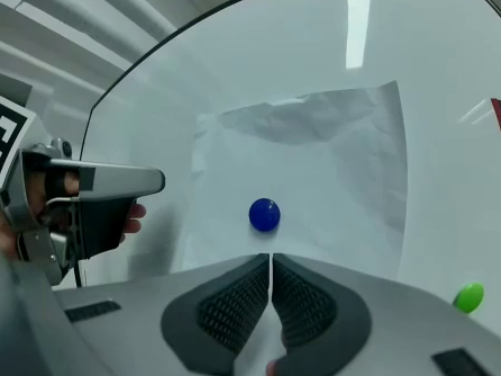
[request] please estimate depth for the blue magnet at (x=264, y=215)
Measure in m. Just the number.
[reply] 0.140
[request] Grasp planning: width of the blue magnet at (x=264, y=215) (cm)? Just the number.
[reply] 2.7
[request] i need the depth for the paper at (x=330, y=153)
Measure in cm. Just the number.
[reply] 14.1
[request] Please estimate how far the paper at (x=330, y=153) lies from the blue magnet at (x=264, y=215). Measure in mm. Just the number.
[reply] 77
